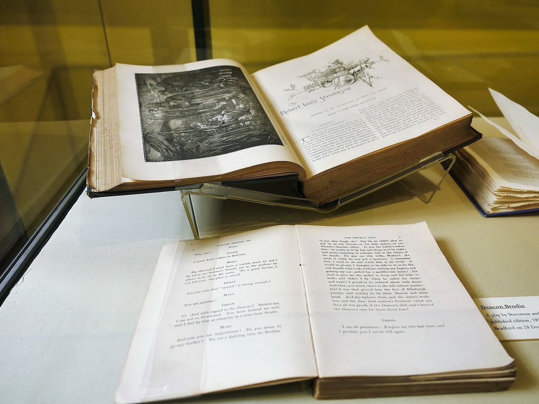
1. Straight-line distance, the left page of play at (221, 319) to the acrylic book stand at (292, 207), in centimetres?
Estimated: 13.2cm.
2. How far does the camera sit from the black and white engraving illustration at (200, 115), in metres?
Close to 0.484m.
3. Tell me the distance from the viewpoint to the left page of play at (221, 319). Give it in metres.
0.367m or so.
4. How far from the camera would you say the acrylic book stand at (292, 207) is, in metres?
0.461m.
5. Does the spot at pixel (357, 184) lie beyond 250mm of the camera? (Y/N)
Y
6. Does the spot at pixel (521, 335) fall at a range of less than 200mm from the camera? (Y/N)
N
